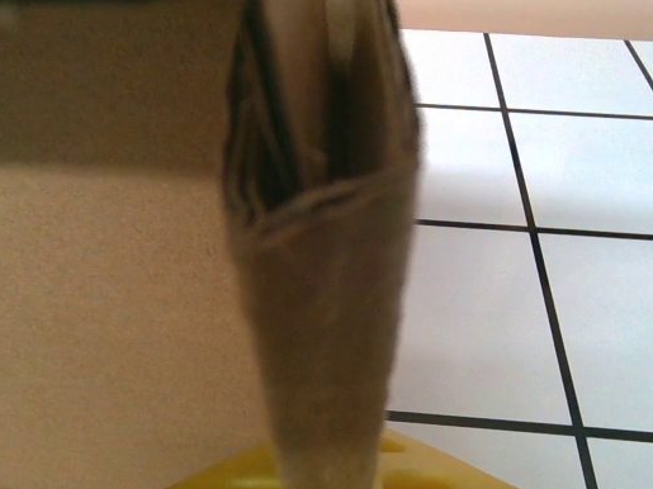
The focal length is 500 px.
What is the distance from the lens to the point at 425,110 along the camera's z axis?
0.308 metres

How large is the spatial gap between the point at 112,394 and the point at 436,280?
0.484ft

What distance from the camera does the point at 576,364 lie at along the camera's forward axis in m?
0.195

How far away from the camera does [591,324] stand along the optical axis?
207 millimetres

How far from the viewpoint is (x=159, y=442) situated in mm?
127

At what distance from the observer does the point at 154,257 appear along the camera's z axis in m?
0.087

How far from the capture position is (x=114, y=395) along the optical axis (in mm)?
115

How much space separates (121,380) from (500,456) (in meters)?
0.130

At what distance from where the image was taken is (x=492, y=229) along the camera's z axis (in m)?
0.243

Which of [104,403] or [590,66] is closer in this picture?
[104,403]

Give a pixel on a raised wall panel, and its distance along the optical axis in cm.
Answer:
[80,317], 9.8 cm

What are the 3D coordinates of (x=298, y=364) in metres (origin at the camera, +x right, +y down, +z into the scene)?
(-0.004, 0.015, 0.064)

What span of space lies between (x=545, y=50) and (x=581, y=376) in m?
0.255

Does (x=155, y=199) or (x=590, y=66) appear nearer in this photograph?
(x=155, y=199)

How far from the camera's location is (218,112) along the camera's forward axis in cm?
7.0

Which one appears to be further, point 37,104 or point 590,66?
point 590,66

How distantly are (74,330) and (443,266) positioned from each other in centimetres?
16.4

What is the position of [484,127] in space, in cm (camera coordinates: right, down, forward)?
(9.3, -6.8, 29.7)
